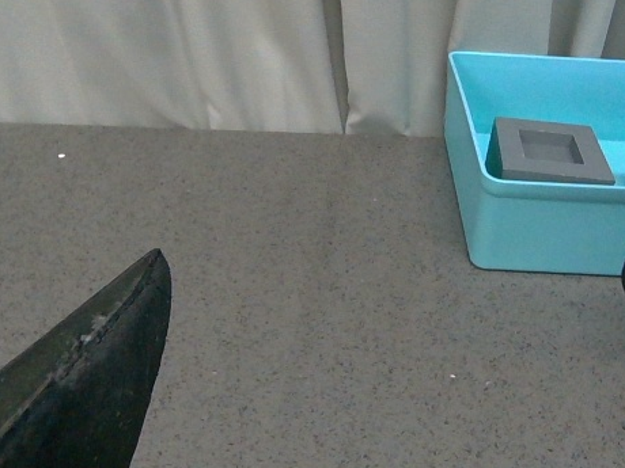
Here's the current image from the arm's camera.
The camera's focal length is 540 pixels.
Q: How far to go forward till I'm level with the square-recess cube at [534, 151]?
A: 34.9 cm
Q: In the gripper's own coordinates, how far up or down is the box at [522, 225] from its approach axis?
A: down 19.1 cm
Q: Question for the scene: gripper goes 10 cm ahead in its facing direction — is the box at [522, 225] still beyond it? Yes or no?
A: yes
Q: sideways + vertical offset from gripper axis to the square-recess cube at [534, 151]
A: right 16.7 cm; down 16.8 cm
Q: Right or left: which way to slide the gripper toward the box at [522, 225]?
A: right
